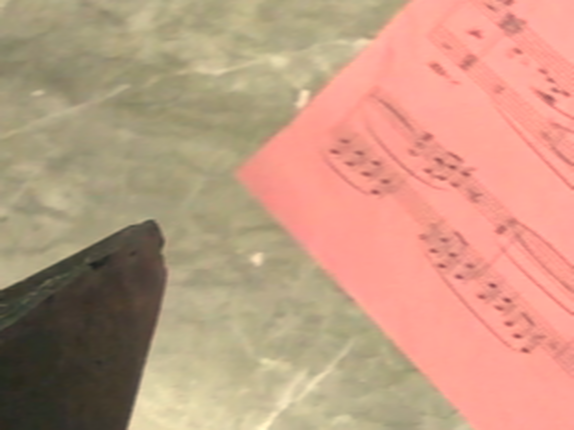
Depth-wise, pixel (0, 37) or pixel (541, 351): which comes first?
pixel (541, 351)
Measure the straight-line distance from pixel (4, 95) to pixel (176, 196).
about 0.104 m
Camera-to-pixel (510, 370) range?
about 0.289 m
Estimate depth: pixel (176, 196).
about 0.349 m
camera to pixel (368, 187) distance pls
about 0.316 m
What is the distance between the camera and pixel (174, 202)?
about 0.349 m
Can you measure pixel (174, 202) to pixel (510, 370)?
about 0.155 m
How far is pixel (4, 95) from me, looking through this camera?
about 0.390 m
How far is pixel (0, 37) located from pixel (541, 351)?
about 0.284 m
